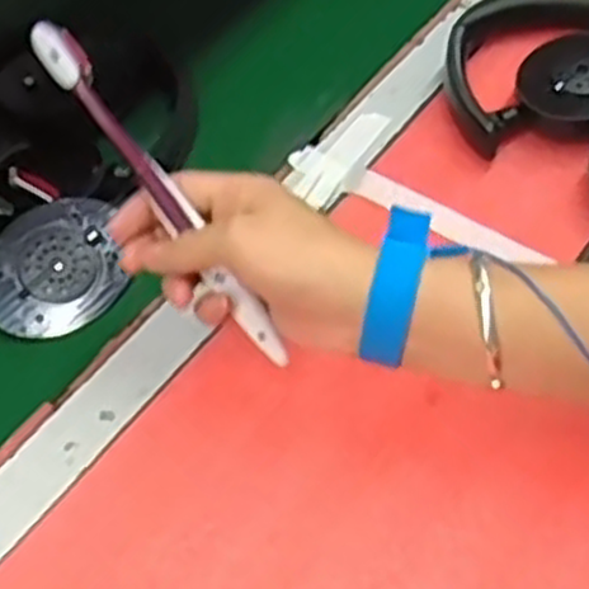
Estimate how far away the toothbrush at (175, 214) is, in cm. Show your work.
Edges: (37, 20), (281, 365)
Actual span parallel to the image plane ≈ 19.5 cm
Apparent span = sqrt((281 - 37)^2 + (365 - 20)^2) = 423 px
Focal length ≈ 950 px
Distance = focal length * actual span / apparent span = 950 * 19.5 / 423 = 43.8 cm
